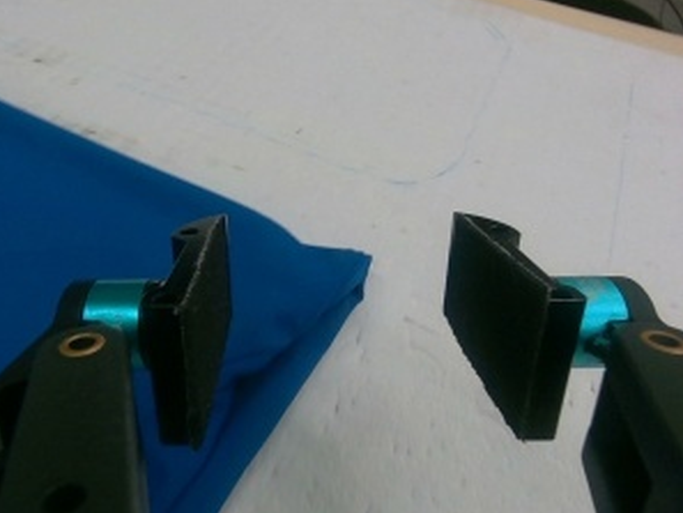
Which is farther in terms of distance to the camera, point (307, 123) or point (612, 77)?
point (612, 77)

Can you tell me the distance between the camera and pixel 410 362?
0.175m

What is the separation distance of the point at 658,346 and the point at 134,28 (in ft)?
1.023

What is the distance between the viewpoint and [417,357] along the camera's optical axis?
0.177m

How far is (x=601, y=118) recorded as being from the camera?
0.281 metres

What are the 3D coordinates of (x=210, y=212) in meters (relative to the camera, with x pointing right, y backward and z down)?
(-0.053, -0.196, -0.018)

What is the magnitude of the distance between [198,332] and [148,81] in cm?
22.1

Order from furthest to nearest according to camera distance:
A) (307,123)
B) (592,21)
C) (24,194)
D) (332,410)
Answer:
(592,21)
(307,123)
(24,194)
(332,410)

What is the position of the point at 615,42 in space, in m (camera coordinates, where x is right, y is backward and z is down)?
(0.173, -0.336, -0.136)

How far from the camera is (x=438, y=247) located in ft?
0.688

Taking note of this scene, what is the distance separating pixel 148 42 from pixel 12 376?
0.265 meters

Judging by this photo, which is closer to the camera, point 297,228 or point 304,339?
point 304,339

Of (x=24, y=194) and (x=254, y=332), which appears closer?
(x=254, y=332)

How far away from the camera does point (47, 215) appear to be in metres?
0.191

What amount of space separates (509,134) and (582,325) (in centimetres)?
19.9

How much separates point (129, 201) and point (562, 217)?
0.609 ft

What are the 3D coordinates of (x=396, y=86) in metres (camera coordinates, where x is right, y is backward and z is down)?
(0.029, -0.279, -0.094)

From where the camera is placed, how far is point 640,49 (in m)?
0.334

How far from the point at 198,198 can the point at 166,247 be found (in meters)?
0.025

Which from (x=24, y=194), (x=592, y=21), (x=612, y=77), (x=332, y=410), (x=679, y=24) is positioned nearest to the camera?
(x=332, y=410)

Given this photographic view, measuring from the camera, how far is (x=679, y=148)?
271 millimetres

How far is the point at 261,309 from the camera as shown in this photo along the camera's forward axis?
17.2 centimetres

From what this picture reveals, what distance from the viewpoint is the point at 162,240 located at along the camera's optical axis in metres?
0.188
